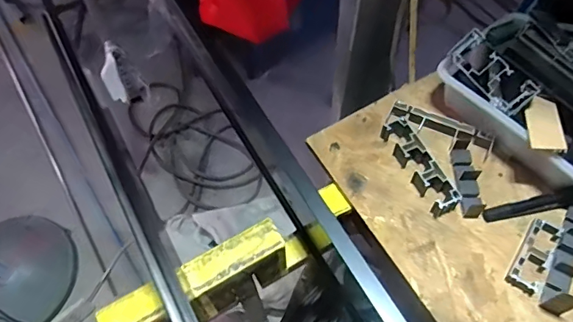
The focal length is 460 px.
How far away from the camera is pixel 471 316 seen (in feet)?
1.70

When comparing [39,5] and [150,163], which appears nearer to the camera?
[150,163]

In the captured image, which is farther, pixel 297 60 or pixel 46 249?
pixel 297 60

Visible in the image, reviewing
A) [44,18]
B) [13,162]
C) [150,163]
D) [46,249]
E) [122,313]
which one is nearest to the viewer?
[122,313]

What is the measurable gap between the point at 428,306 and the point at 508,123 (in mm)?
247

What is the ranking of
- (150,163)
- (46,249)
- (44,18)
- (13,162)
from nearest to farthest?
(46,249)
(150,163)
(13,162)
(44,18)

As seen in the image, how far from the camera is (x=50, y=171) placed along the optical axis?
205.5cm

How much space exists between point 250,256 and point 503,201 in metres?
0.32

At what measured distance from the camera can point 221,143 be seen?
5.778 feet

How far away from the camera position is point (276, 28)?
4.756ft

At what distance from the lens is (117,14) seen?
2062mm

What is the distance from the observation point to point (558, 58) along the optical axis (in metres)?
0.60

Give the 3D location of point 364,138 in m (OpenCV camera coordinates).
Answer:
(0.109, -0.031, 0.643)

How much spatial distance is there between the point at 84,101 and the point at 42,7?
22.81 inches

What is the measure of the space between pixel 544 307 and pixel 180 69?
162.0 cm

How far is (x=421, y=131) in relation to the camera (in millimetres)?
633

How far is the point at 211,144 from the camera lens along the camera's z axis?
1.77 metres

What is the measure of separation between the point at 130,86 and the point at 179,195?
0.60m

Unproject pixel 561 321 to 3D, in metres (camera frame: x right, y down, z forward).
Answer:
(0.302, 0.176, 0.506)

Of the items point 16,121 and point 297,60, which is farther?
point 16,121

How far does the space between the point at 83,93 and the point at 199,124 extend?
636mm

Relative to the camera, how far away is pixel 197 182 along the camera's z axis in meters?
1.70

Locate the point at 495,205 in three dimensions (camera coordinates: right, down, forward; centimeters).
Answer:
(26.0, 5.6, 57.4)
